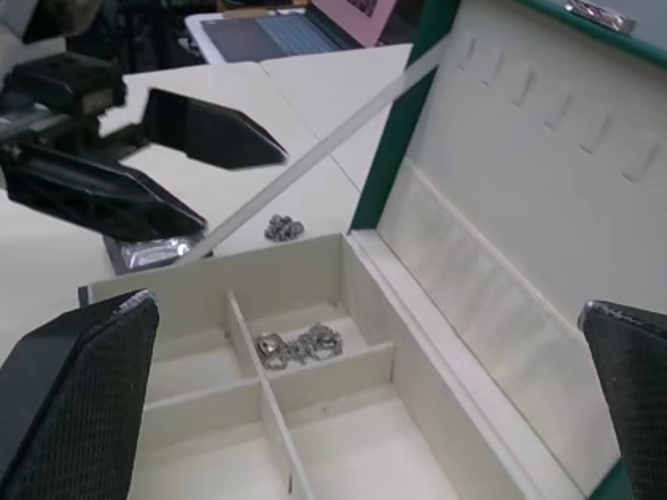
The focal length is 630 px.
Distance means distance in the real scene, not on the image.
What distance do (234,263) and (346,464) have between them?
5.25 inches

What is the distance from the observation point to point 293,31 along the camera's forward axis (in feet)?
4.277

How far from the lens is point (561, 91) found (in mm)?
272

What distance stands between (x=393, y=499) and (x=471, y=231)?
140 mm

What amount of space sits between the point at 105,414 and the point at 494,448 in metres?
0.230

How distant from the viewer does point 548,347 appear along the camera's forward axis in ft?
0.903

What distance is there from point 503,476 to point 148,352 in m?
0.213

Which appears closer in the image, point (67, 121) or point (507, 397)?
point (67, 121)

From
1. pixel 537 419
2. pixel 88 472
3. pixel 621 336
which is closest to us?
pixel 88 472

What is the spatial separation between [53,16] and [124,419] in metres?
0.203

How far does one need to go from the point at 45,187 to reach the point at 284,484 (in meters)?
0.181

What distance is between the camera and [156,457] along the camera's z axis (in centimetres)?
32.0

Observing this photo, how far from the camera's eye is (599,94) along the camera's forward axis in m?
0.253

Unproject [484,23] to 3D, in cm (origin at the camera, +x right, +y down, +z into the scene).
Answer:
(7.5, -11.3, 31.4)

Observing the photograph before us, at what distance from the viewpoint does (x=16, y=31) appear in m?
0.230

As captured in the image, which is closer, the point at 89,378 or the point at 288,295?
the point at 89,378

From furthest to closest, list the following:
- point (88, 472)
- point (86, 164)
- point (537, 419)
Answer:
point (537, 419), point (86, 164), point (88, 472)

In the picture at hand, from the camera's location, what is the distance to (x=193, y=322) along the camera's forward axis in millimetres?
388

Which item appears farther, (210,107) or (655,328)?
(210,107)

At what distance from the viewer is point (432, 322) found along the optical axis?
341 millimetres

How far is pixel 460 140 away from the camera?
0.334 meters

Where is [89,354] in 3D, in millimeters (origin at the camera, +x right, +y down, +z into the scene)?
(-29, 12, 73)

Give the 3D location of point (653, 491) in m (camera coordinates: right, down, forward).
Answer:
(0.043, 0.033, 0.083)
